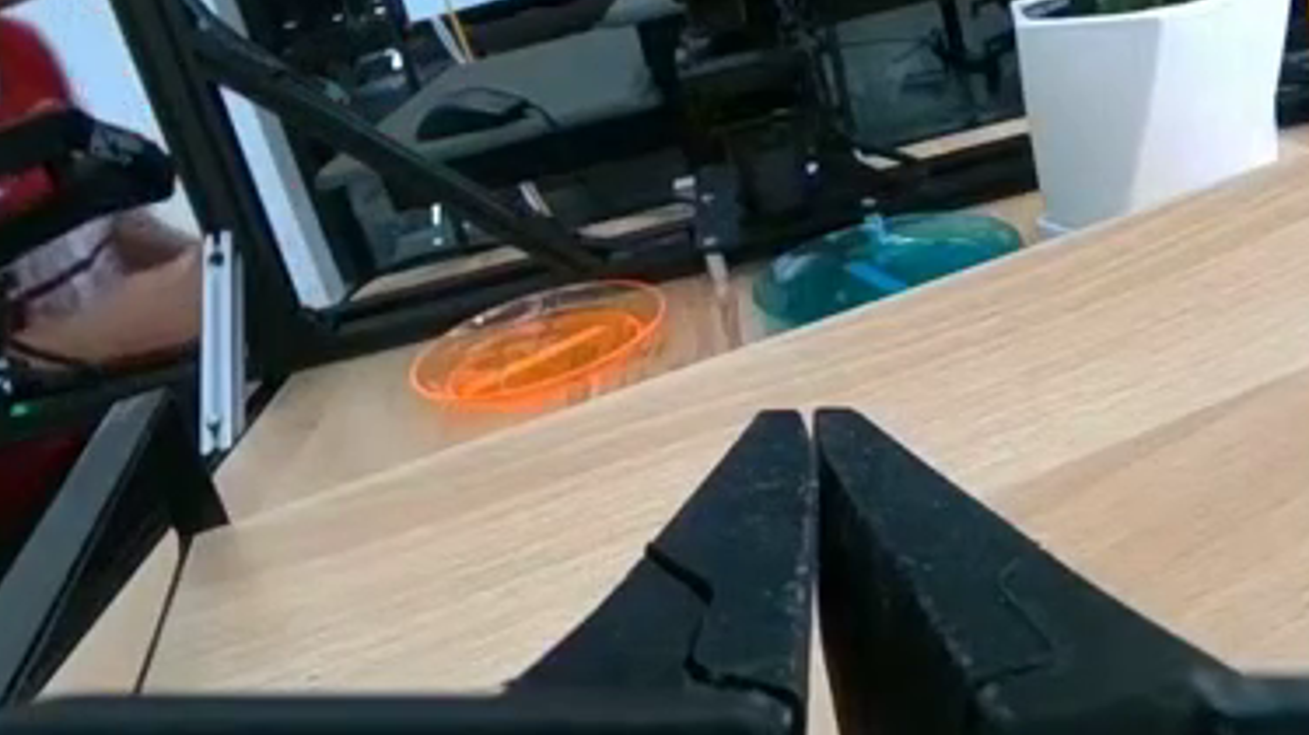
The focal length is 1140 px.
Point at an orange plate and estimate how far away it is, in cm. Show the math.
Pixel: (547, 348)
Endpoints: (415, 383), (663, 321)
Apparent span = √((663 − 415)² + (383 − 321)²) = 256 px
Real span ≈ 16.7 cm
Depth = focal length × real span / apparent span = 1140 × 16.7 / 256 = 74.4 cm
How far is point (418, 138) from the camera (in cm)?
118.0
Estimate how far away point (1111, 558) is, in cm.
31.2
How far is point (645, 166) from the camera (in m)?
1.153
